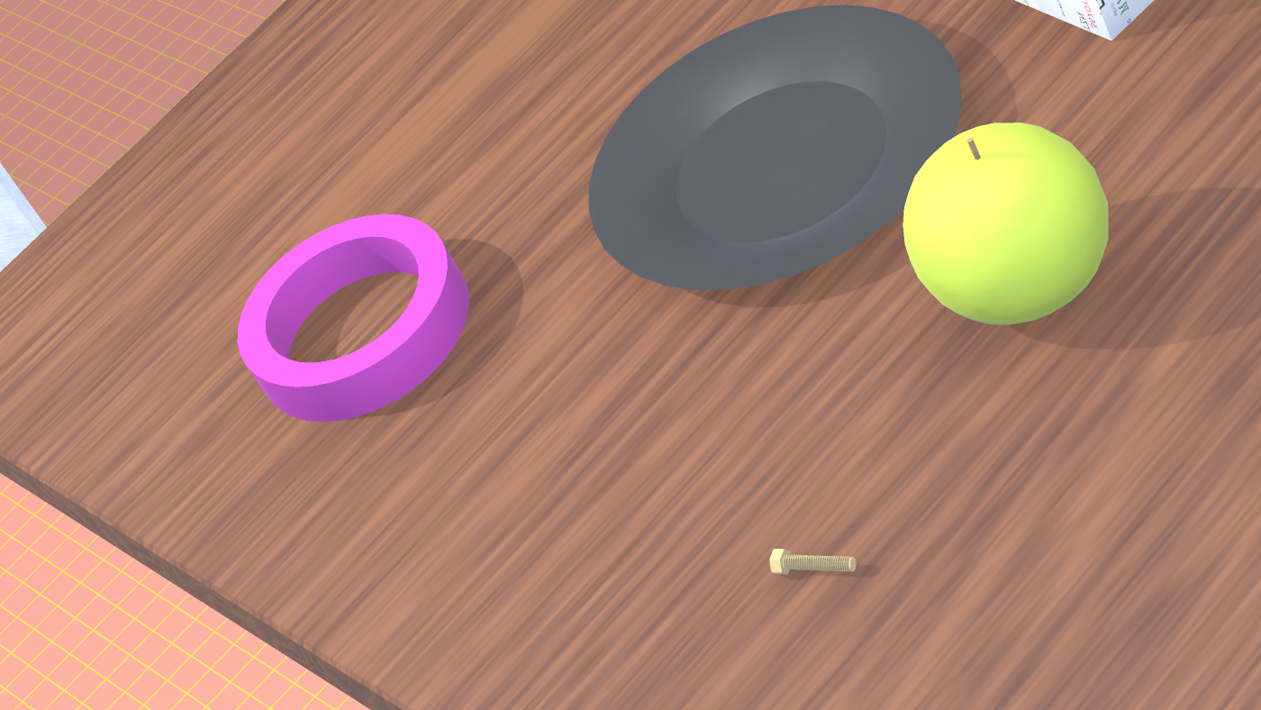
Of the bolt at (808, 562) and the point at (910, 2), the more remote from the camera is the point at (910, 2).
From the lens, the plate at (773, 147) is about 1.42 m away.
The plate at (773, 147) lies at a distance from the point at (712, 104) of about 0.05 m.
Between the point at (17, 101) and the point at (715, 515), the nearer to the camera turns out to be the point at (715, 515).
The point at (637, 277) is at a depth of 1.40 m.
